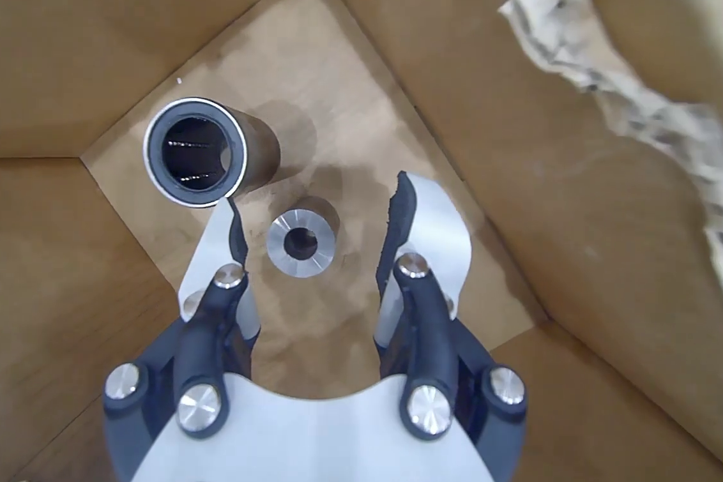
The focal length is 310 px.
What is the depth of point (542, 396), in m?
0.157
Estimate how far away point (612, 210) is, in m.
0.080
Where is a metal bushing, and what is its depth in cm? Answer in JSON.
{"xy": [303, 235], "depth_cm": 17.0}
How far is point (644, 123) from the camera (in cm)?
5.5
